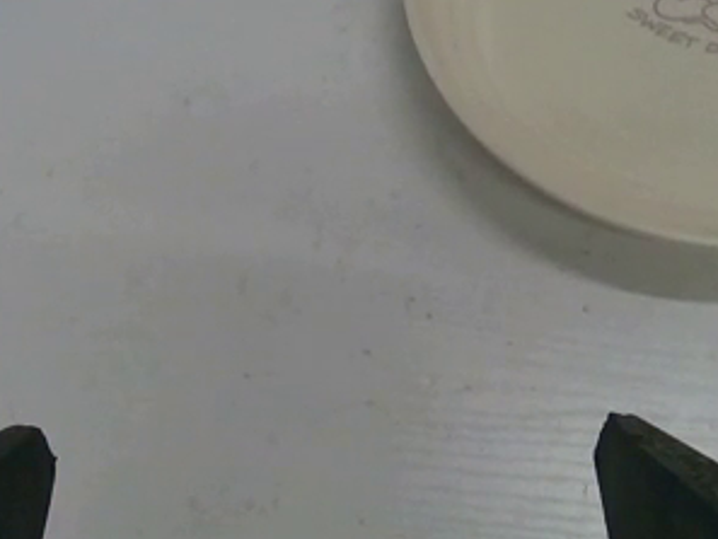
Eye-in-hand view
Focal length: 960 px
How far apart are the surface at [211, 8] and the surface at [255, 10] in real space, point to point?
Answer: 0.6 in
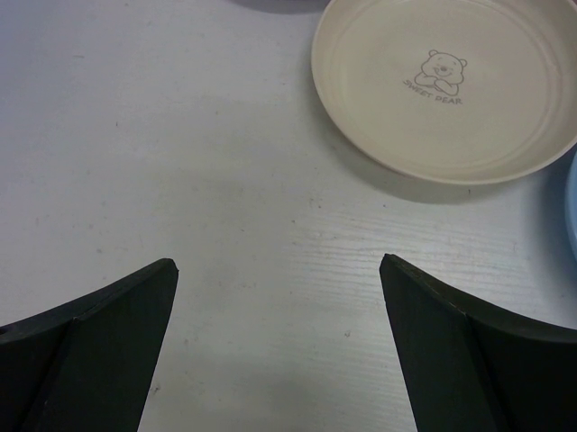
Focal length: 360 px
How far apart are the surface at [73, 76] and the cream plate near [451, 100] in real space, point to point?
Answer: 12.1 in
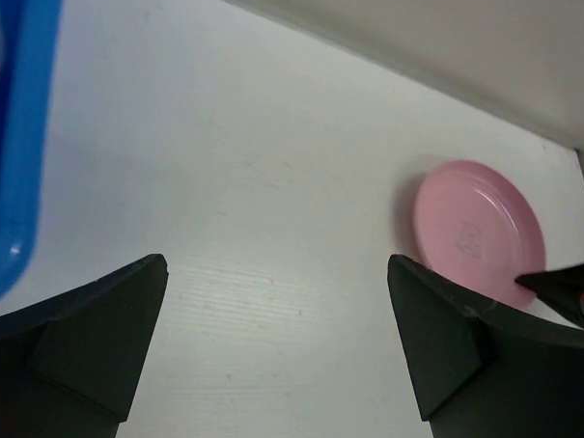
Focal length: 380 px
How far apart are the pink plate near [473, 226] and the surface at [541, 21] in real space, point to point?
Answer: 11.3 in
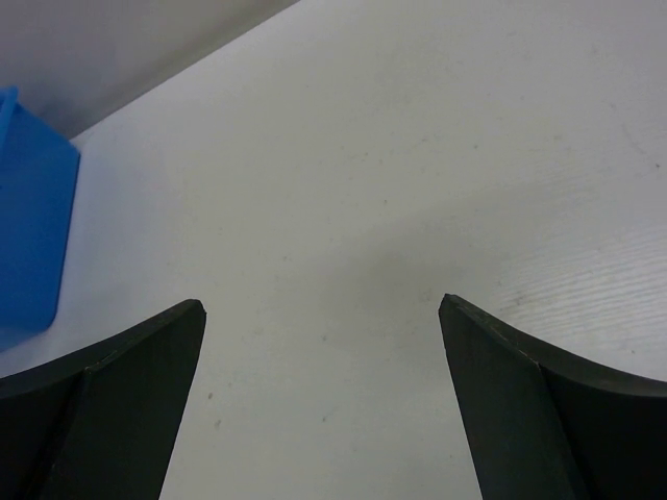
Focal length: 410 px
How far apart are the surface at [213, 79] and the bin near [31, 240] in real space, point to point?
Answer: 13.1 in
